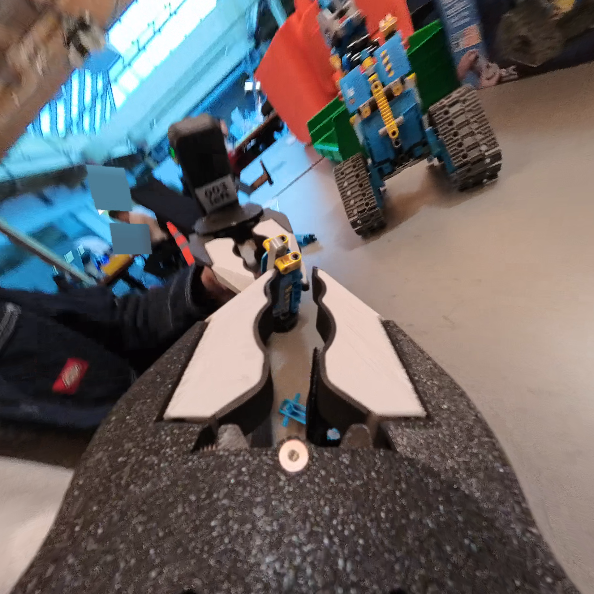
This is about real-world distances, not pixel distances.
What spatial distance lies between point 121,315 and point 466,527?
1.407ft

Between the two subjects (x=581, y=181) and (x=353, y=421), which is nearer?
(x=353, y=421)

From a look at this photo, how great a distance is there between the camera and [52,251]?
176.32 inches

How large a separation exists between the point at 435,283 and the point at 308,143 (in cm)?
86.7

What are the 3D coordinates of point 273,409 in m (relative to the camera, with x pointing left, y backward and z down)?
(0.022, -0.232, 0.105)

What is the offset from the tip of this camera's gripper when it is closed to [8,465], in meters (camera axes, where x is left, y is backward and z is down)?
(0.254, -0.068, 0.164)

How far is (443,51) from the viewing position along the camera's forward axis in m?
0.430

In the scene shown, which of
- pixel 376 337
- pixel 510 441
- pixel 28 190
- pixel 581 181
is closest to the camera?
pixel 376 337

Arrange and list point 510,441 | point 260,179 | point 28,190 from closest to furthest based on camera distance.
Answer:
point 510,441 → point 260,179 → point 28,190

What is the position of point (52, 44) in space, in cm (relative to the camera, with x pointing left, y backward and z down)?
(331.0, -337.3, -342.3)

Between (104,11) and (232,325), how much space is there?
18.641 feet

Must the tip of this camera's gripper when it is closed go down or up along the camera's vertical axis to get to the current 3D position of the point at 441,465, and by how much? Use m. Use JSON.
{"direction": "down", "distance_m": 0.051}

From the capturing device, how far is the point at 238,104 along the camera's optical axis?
186.17 inches

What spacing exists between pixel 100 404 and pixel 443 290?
0.387 m

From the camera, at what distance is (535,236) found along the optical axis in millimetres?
193

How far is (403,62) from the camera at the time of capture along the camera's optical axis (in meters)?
0.242

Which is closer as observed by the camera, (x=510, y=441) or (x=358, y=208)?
(x=510, y=441)

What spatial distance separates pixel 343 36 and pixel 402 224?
0.216 m

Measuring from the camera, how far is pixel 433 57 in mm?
432

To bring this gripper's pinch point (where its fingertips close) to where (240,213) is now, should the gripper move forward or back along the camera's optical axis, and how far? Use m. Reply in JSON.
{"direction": "forward", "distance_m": 0.104}

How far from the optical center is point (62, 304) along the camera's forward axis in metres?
0.326

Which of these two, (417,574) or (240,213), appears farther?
(240,213)

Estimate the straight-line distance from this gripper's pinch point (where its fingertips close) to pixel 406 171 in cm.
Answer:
33.3

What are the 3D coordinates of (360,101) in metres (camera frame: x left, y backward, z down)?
(-0.068, -0.265, -0.208)

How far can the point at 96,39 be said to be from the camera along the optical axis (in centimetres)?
328.0

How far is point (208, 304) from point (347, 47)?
0.348 metres

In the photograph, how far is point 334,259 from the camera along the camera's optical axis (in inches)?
13.36
